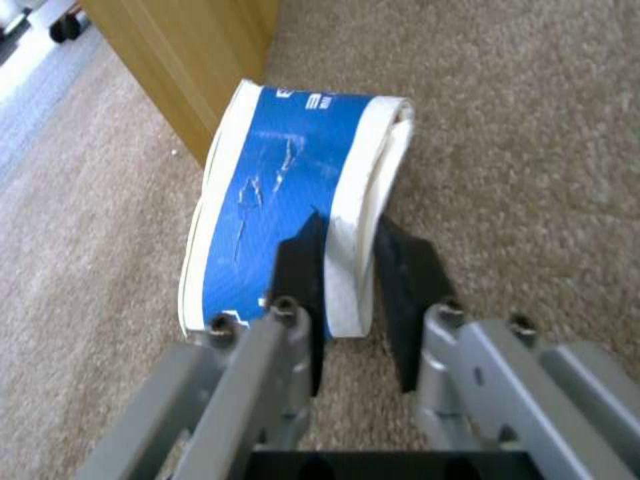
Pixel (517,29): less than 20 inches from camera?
yes
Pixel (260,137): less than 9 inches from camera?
yes
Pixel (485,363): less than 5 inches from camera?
yes
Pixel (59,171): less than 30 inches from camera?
yes
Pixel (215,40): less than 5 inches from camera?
no
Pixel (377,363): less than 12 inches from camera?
yes
